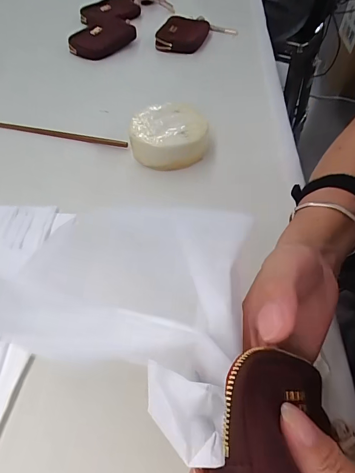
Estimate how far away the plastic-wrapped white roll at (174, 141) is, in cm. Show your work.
Edge pixels: (129, 136), (209, 136)
Real size ≈ 10.1 cm
Size in pixels = 209 − 129 = 80 px
Focal length ≈ 340 px
Depth = focal length × real size ÷ size in pixels = 340 × 10.1 ÷ 80 = 42.9 cm
